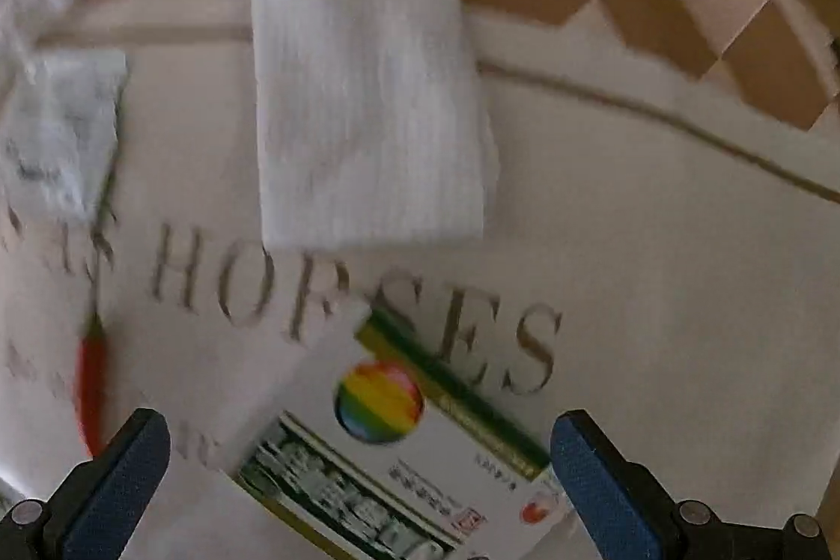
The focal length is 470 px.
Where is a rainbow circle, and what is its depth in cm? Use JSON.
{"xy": [379, 400], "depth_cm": 14.4}
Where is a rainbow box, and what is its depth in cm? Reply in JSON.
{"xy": [400, 454], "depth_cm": 14.3}
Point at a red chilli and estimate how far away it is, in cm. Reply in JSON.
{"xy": [90, 373], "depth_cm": 16.7}
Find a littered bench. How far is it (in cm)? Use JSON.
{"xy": [700, 298], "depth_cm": 13.2}
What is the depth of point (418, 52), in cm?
13.9
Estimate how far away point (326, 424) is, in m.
0.146
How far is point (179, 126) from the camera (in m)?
0.156
